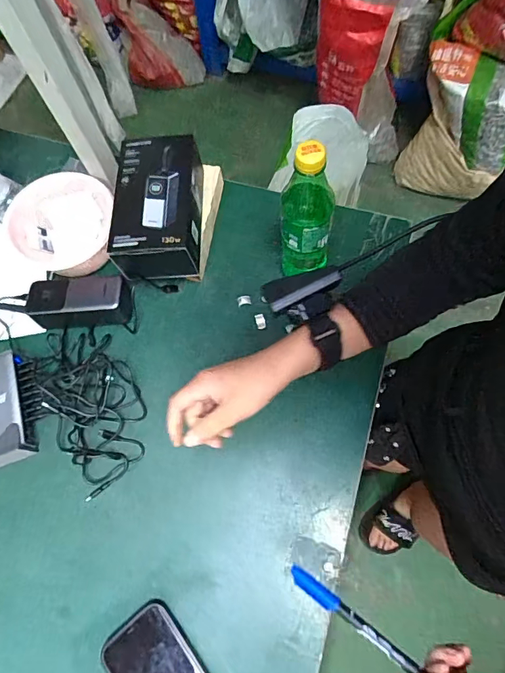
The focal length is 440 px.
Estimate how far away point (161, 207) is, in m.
0.56
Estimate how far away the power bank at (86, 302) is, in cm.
61.0
